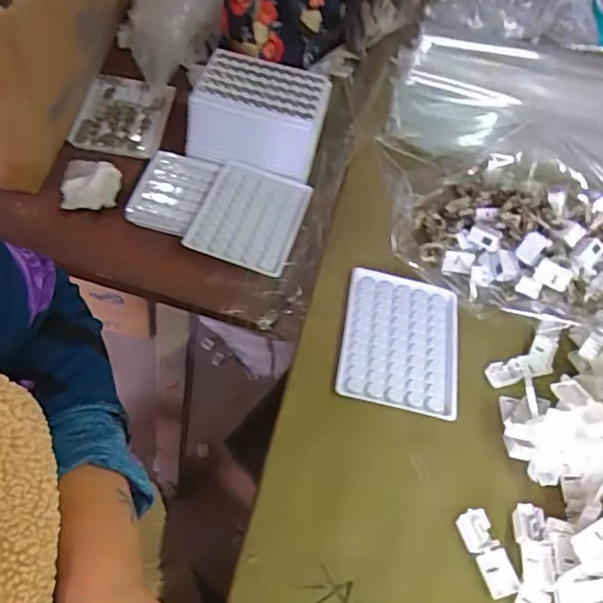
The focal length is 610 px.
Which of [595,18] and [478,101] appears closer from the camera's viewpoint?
[478,101]

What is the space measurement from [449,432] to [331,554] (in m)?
0.133

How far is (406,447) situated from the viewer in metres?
0.448

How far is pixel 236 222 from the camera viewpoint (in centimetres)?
57.9

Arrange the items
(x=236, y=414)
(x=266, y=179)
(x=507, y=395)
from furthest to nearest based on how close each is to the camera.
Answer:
(x=236, y=414) → (x=266, y=179) → (x=507, y=395)

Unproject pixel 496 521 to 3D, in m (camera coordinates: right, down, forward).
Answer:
(0.135, 0.153, 0.427)

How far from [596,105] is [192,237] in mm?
526

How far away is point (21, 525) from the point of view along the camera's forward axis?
249mm

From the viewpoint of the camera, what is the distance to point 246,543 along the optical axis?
394mm

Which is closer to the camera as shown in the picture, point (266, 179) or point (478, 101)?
point (266, 179)

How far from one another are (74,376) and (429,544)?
0.257 metres

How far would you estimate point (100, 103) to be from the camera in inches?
26.88

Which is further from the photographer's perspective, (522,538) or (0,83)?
(0,83)

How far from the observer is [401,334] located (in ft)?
1.659

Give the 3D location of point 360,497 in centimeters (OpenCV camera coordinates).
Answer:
(4.1, 13.6, 42.0)

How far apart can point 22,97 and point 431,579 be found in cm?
50.8

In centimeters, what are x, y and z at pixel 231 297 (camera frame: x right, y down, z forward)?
(-6.4, -0.4, 55.5)

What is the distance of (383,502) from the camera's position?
42.1cm

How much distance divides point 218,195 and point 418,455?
0.315m

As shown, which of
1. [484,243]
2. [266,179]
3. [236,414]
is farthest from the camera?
[236,414]

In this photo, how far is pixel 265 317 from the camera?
55.7 cm

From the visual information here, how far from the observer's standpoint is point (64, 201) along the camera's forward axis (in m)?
0.587

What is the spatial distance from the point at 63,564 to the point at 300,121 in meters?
0.462
